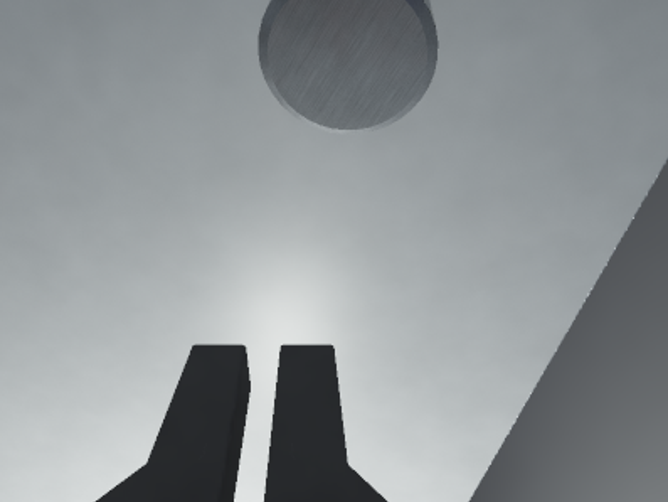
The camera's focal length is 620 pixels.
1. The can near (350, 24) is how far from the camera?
21.2cm
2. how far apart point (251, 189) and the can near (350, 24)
20.6cm
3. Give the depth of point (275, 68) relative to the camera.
22.4cm
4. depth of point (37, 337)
50.8cm
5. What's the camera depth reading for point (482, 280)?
44.2cm
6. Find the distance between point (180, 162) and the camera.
39.5cm
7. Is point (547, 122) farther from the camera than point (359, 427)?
no
